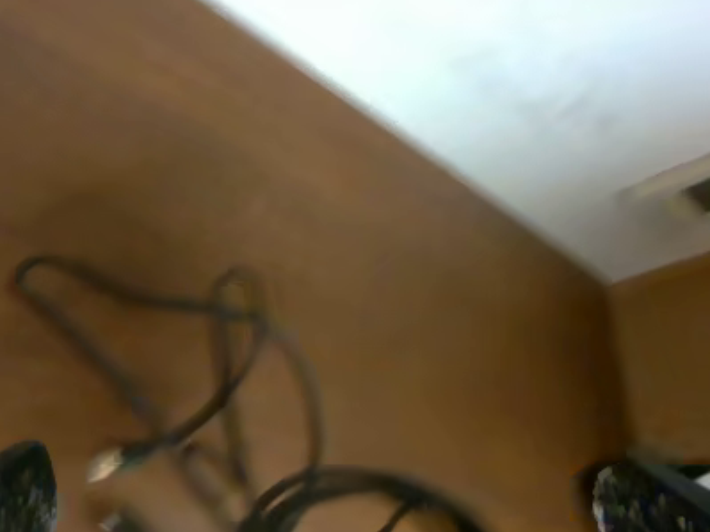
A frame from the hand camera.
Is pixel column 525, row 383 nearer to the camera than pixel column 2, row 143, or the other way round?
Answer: Pixel column 2, row 143
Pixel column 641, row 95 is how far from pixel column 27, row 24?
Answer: Approx. 60.5 cm
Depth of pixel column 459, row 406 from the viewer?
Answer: Approx. 61.0 cm
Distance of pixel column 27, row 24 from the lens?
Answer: Approx. 41.5 cm
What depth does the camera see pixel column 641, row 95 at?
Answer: Approx. 64.9 cm
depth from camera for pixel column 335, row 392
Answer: Approx. 50.0 cm
